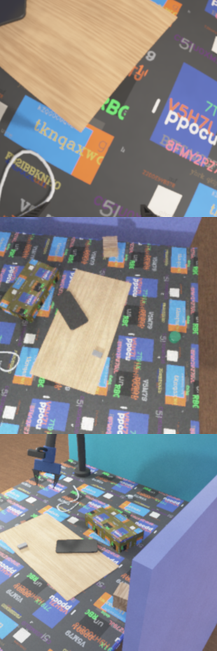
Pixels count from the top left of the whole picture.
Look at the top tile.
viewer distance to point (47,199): 216 millimeters
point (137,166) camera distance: 234 millimeters
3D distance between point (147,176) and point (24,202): 159 millimeters
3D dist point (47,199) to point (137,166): 118 millimeters
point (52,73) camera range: 259 millimeters
